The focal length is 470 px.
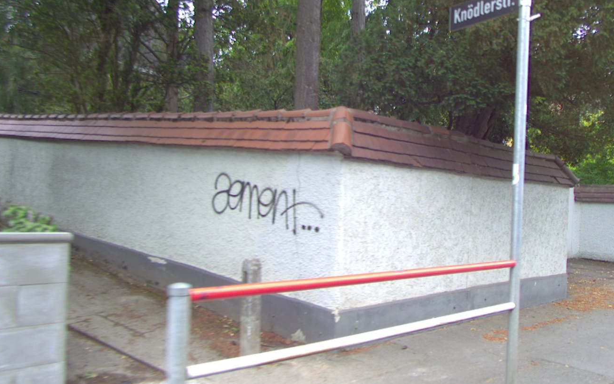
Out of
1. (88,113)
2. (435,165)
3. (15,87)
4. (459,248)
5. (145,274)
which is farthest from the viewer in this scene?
(15,87)

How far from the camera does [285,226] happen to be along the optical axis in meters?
4.77

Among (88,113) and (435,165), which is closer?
(435,165)

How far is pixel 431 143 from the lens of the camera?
17.4ft

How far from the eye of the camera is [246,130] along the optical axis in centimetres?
517

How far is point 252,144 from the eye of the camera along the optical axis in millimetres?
4950

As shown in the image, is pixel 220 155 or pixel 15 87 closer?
pixel 220 155

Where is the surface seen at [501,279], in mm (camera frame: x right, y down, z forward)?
(2643, 1138, 6203)

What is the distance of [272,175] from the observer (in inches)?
193

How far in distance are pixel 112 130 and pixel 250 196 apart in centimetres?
292

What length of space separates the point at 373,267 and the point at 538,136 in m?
15.7

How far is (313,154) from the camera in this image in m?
4.56

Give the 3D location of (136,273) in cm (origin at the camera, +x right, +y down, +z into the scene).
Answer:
(-233, 107, 650)

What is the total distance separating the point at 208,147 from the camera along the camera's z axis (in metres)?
5.59

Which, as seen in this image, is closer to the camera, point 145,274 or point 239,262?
point 239,262

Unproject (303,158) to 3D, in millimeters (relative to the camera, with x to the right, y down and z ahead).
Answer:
(-29, -313, 4632)

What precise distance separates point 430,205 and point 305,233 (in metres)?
1.55

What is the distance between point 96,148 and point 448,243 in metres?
5.31

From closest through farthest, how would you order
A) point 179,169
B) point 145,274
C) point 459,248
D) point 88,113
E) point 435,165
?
point 435,165
point 459,248
point 179,169
point 145,274
point 88,113

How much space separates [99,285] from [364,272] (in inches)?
140

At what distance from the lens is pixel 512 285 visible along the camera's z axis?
20.7ft

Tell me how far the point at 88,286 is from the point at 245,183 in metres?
2.58

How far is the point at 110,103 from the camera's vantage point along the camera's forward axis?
7782 mm
